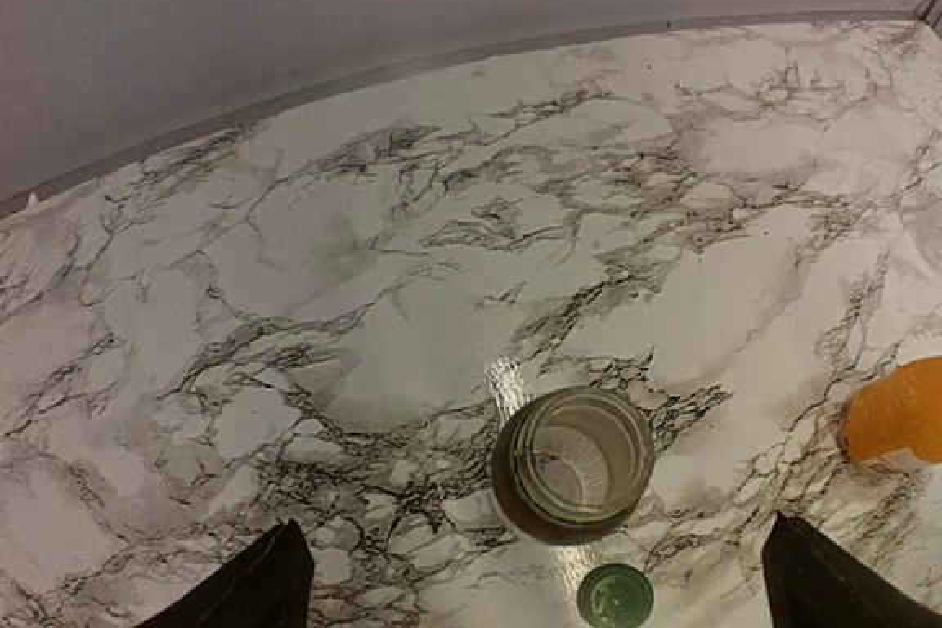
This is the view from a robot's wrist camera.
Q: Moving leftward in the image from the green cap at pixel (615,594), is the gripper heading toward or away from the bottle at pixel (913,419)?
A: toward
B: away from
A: B
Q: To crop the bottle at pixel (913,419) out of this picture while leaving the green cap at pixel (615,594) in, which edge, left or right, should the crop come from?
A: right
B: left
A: A
